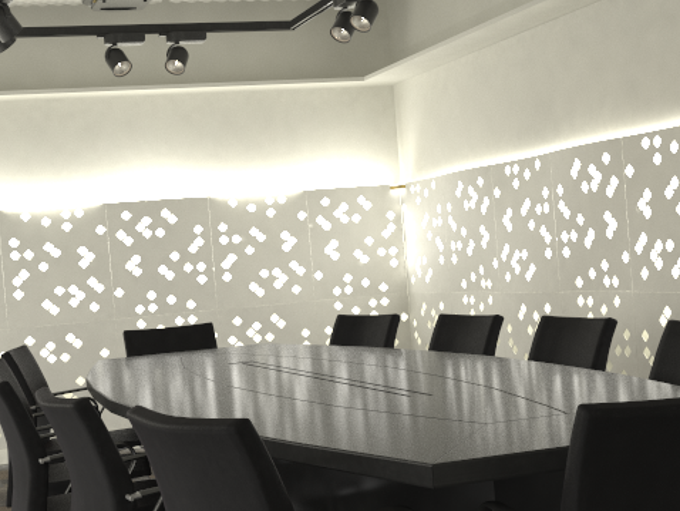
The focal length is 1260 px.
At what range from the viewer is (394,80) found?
7575mm

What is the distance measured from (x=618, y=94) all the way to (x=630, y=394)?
2982 millimetres

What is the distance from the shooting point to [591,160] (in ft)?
18.4

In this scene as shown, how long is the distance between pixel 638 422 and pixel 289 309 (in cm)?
548

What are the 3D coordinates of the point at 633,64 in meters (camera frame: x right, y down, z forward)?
(1.23, -0.80, 5.41)

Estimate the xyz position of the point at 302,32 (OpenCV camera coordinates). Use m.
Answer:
(-0.23, -1.33, 7.60)

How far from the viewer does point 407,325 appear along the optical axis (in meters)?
7.63

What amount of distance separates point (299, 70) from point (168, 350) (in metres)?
2.56

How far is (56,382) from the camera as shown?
22.6ft

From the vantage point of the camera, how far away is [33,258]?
6.87 m

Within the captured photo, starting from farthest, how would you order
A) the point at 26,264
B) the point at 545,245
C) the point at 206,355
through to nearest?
1. the point at 26,264
2. the point at 545,245
3. the point at 206,355

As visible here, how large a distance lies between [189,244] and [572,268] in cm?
233

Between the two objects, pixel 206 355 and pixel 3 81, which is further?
pixel 3 81

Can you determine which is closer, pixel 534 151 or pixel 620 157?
pixel 620 157

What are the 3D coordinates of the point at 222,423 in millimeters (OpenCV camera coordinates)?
(-194, 278, 2074)

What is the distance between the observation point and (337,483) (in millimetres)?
2881

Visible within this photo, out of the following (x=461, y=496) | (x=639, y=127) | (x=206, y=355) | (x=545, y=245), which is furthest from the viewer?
(x=545, y=245)

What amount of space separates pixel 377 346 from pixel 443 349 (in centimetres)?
46

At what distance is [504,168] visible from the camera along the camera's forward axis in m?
6.41

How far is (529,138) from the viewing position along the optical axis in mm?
6270

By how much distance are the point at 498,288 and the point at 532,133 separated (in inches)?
32.7

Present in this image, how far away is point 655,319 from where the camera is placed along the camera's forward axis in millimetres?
5244

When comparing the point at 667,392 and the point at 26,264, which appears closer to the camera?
the point at 667,392
